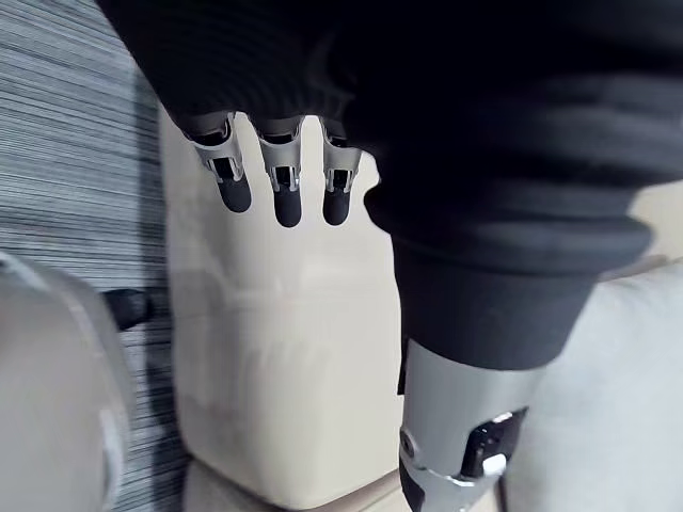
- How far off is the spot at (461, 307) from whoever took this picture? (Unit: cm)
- Roughly 6.1 cm from the viewpoint.
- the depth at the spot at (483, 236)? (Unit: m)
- Somewhere near 0.055 m.
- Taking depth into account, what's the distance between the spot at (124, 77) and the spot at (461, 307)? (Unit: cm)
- 75.3 cm
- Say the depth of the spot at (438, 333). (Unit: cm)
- Around 6.6 cm.
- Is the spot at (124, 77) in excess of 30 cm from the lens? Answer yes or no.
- yes
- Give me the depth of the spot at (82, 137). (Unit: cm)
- Estimated at 53.2 cm.
